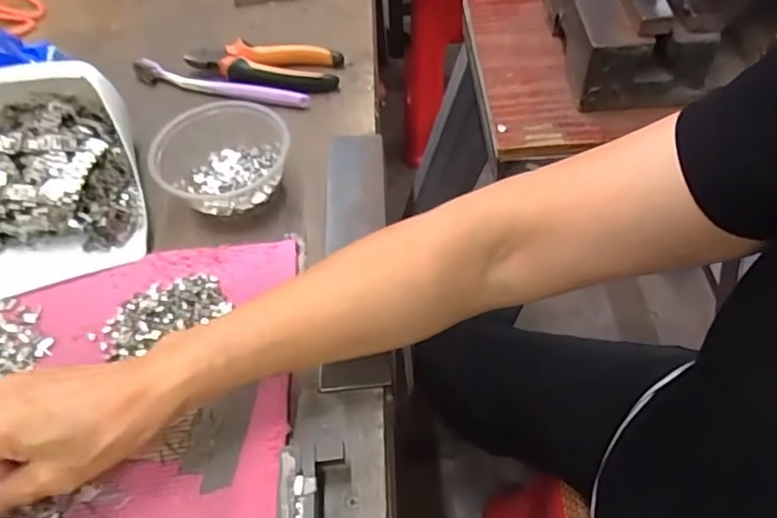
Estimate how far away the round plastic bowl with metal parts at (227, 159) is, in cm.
48.8
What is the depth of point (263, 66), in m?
0.572
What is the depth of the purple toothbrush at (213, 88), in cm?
57.1
